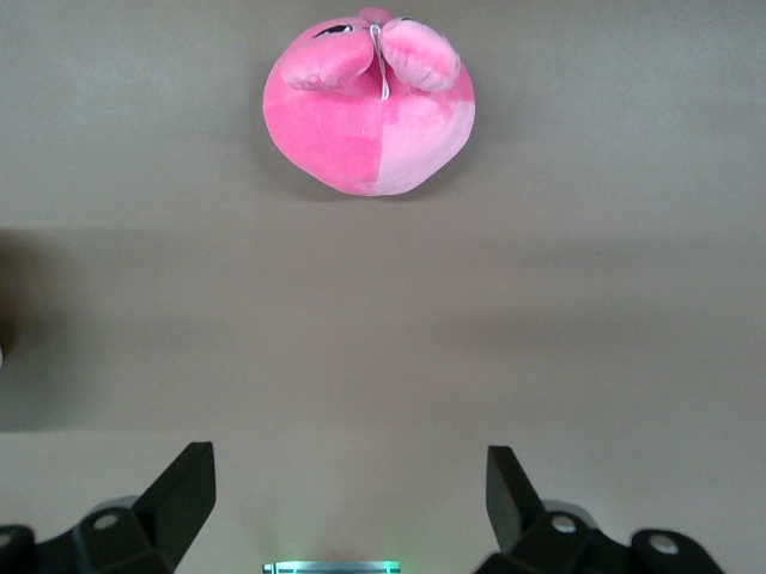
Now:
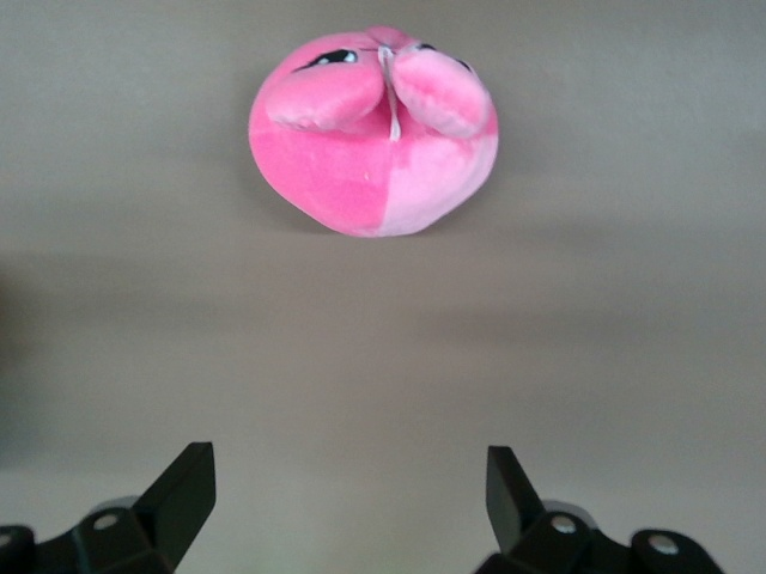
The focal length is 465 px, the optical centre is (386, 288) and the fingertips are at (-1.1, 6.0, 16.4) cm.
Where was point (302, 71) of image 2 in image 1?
[310, 40]
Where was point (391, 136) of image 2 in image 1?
[383, 96]
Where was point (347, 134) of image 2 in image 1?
[346, 96]
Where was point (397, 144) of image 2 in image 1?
[387, 102]
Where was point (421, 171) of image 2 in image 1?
[408, 126]
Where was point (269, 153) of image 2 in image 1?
[281, 121]
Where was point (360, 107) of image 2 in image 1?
[356, 66]
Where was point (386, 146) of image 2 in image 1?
[378, 104]
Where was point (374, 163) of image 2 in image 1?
[369, 119]
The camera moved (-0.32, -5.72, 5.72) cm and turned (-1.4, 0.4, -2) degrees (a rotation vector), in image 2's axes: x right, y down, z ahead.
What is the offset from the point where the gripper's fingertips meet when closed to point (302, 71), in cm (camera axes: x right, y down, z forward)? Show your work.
Match in image 1: (310, 40)
Lens distortion: small
Without the rotation = (310, 40) rotated by (1.4, -0.4, 2) degrees = (315, 22)
Shift in y = 22 - 71 = -49 px
Pixels from centre = 22 - 288 = -266 px
Depth = (focal length · move down - pixels from centre · move ahead) / shift = (465 · (-5.72) - (-266) · 5.72) / (-49) = (-2659.8 - (-1521.52)) / (-49) = -1138.28 / (-49) = 23.2 cm
Right of the camera = (x - centre x) · depth / focal length = (302 - 386) · 23.2 / 465 = -4.2 cm
Down from the camera = (y - centre y) · depth / focal length = (71 - 288) · 23.2 / 465 = -10.8 cm
Offset = (right, down, depth) - fingertips = (-4.2, -10.8, 23.2) - (-1.1, 6.0, 16.4) = (-3.1, -16.8, 6.8) cm
Between the fingers? no
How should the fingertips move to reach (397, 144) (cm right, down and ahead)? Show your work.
Match in image 1: (387, 102)
Lens distortion: small
Without the rotation = (387, 102) rotated by (1.4, -0.4, 2) degrees = (391, 89)
Shift in y = 89 - 144 = -55 px
Pixels from centre = 89 - 288 = -199 px
Depth = (focal length · move down - pixels from centre · move ahead) / shift = (465 · (-5.72) - (-199) · 5.72) / (-55) = (-2659.8 - (-1138.28)) / (-55) = -1521.52 / (-55) = 27.7 cm
Right of the camera = (x - centre x) · depth / focal length = (397 - 386) · 27.7 / 465 = 0.7 cm
Down from the camera = (y - centre y) · depth / focal length = (144 - 288) · 27.7 / 465 = -8.6 cm
Offset = (right, down, depth) - fingertips = (0.7, -8.6, 27.7) - (-1.1, 6.0, 16.4) = (1.8, -14.6, 11.3) cm
Between the fingers? no
